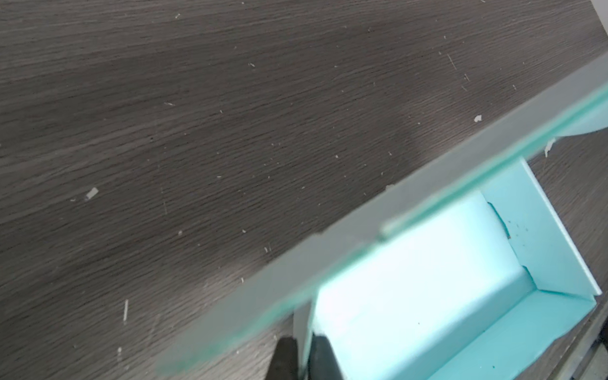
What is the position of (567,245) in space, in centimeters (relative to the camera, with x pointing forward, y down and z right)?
(22.3, 3.4, 17.3)

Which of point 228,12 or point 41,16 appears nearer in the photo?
point 41,16

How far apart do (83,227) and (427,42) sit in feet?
0.995

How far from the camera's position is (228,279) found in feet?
0.627

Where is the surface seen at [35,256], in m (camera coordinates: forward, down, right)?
(0.155, 0.028, -0.125)

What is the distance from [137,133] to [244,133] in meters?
0.062

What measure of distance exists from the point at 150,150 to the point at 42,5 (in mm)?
92

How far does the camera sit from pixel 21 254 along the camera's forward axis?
15.2 cm

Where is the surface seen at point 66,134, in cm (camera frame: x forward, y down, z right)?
(16.8, -2.7, -12.2)

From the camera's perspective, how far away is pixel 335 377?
2.92 inches

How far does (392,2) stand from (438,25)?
5.7 cm

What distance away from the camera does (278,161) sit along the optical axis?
21.8cm

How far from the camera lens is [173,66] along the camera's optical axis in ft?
0.649

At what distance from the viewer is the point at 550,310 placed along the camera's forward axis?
238mm

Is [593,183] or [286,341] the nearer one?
[286,341]

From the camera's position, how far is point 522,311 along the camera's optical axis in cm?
24.6

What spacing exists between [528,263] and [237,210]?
217 millimetres

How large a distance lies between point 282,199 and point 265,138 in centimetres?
3.9

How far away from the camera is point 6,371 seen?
0.475 feet

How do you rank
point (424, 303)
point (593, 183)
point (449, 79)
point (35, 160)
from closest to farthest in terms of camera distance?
point (35, 160), point (424, 303), point (449, 79), point (593, 183)

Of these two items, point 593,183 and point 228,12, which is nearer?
point 228,12

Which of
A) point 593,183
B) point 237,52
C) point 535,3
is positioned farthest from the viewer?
point 535,3

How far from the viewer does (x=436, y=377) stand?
0.749ft
